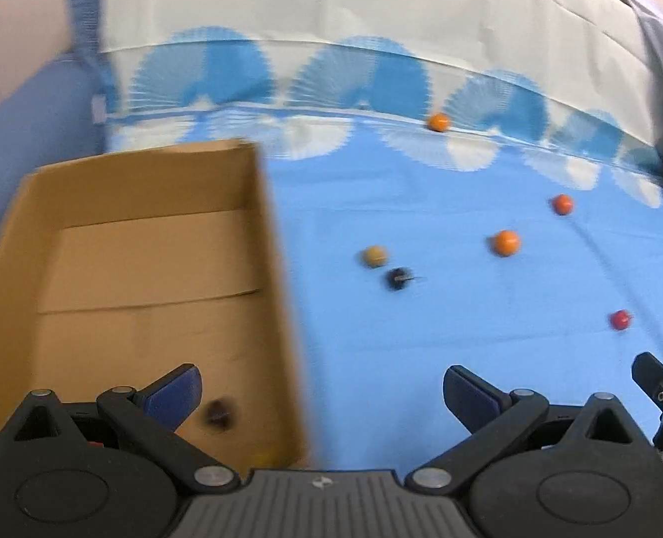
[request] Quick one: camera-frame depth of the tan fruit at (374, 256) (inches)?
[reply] 17.5 in
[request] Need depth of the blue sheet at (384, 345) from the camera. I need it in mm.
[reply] 388 mm
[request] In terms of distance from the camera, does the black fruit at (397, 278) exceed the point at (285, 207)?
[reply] no
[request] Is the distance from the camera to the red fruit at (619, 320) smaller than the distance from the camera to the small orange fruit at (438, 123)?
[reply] yes
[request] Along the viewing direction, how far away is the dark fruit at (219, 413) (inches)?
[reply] 10.9 in
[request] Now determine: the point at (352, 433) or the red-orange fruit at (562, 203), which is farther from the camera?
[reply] the red-orange fruit at (562, 203)
